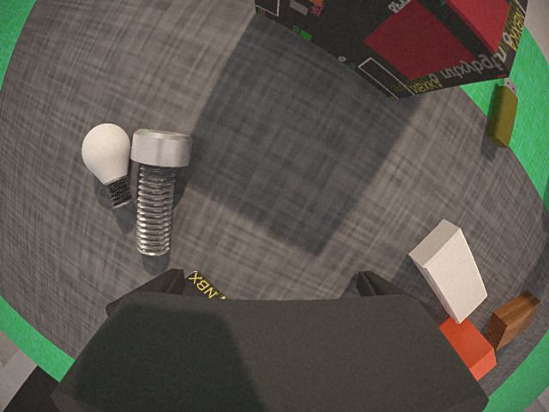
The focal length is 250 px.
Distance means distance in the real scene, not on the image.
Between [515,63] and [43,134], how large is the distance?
0.990 feet

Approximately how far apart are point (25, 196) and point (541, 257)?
16.56 inches

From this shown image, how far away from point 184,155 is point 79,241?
96 mm

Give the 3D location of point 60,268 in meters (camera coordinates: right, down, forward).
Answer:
(-0.146, 0.042, 0.121)

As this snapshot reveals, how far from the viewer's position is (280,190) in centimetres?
11.0

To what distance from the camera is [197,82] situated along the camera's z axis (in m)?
0.096

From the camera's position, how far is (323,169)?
108mm

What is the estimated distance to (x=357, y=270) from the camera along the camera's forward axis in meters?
0.122

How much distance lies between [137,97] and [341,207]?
0.109 metres

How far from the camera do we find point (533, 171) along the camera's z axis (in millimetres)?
109

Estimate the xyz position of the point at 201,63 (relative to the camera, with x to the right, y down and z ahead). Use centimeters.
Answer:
(-3.2, -6.3, 9.4)

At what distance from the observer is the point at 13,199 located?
10.7 cm

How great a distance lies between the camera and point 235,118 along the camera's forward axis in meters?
0.101

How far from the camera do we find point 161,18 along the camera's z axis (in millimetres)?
86
